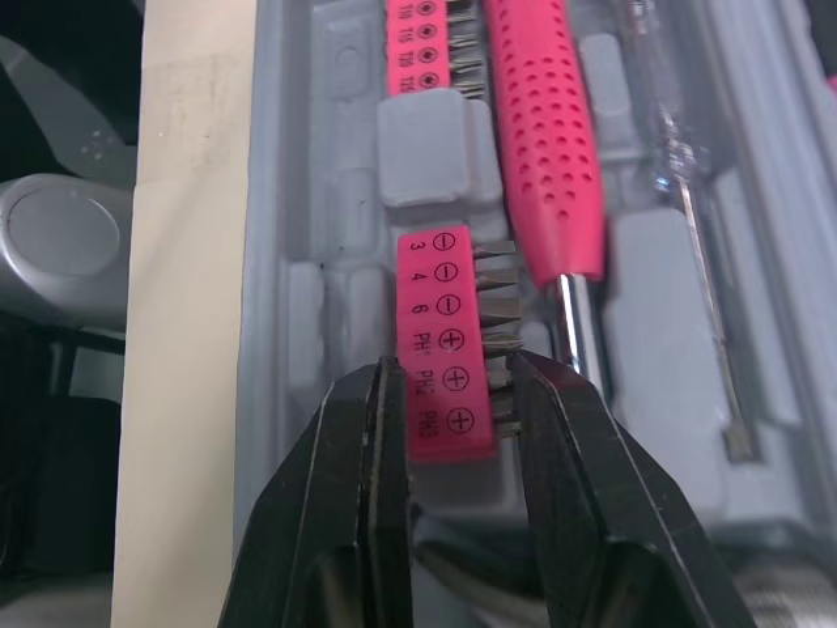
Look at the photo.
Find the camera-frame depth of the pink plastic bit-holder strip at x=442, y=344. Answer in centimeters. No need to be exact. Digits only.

10

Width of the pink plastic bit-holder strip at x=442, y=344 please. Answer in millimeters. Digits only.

17

